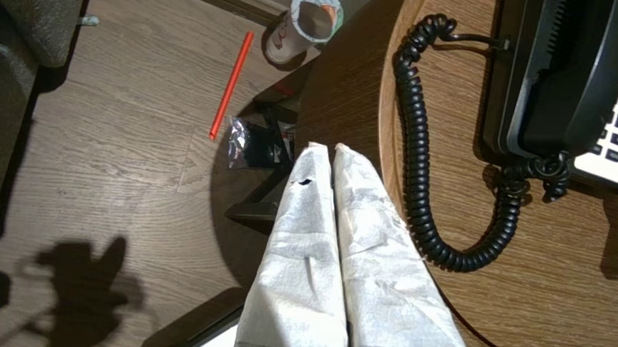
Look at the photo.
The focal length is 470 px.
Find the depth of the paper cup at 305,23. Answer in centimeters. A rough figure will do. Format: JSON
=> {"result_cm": 80}
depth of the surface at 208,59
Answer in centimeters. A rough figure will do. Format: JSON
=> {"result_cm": 91}
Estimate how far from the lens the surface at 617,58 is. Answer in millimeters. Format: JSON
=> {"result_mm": 307}
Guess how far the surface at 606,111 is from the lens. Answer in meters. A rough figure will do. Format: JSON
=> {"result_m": 0.31}
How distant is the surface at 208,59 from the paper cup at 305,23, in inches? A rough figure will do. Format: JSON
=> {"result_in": 9}
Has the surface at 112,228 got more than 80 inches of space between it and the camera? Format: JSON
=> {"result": false}
